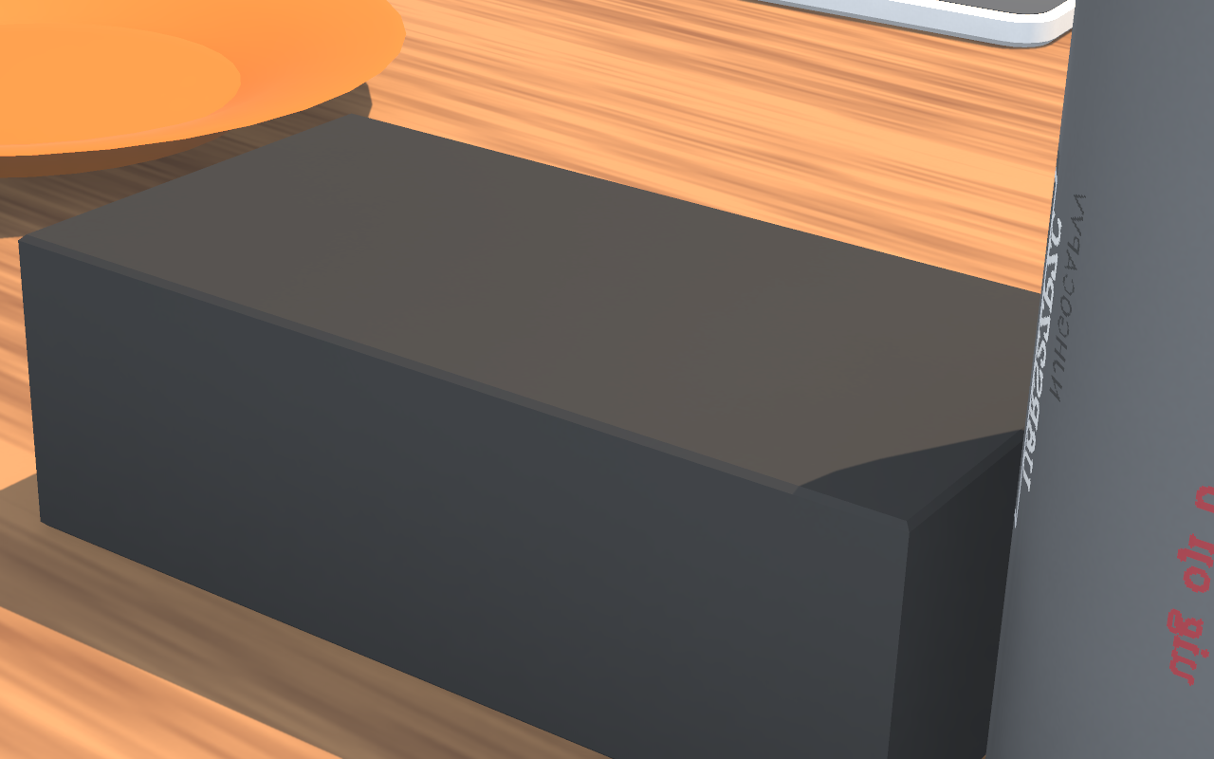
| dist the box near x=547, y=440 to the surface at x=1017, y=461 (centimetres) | 5.4 |
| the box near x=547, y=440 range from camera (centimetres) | 26.7 |
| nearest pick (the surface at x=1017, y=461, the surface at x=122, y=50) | surface at x=1017, y=461 |
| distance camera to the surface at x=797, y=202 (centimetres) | 45.7 |
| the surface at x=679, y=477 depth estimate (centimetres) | 25.7 |
